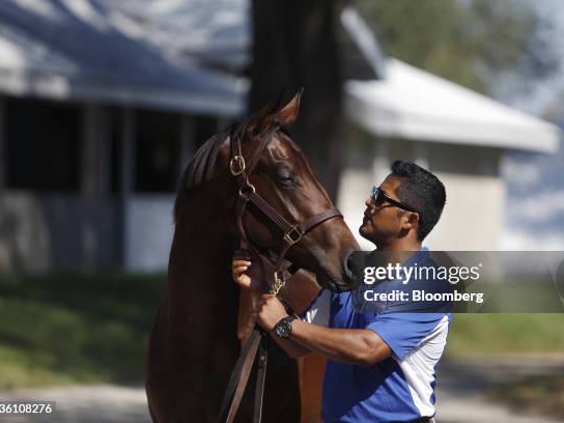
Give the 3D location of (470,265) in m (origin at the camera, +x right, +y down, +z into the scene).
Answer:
(0.63, 0.18, 7.96)

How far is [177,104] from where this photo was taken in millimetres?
37197

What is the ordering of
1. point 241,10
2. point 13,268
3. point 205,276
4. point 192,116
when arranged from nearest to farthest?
point 205,276
point 13,268
point 192,116
point 241,10

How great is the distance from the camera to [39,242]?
117ft

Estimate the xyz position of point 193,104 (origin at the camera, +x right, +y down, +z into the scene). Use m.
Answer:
(-1.40, -1.69, 37.57)

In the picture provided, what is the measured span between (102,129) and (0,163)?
3.93m

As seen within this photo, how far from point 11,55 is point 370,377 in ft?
81.2

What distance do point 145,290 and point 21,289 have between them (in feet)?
11.5

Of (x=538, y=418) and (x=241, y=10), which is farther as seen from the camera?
(x=241, y=10)

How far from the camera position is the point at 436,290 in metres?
7.87

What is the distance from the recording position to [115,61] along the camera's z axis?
37170 millimetres

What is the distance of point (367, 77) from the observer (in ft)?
149

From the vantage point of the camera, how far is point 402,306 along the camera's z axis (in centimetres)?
781

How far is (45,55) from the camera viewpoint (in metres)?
34.2

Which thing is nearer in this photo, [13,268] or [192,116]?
[13,268]

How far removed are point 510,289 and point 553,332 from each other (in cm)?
2695

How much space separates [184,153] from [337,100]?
17.2m

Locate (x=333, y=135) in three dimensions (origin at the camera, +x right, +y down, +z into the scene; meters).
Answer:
(0.52, -0.77, 24.01)

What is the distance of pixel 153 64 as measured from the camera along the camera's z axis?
38668 millimetres

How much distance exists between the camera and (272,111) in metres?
9.14

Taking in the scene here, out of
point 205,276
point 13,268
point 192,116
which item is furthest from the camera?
point 192,116

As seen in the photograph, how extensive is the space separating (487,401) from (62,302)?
797 cm

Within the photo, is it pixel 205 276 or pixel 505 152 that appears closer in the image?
pixel 205 276
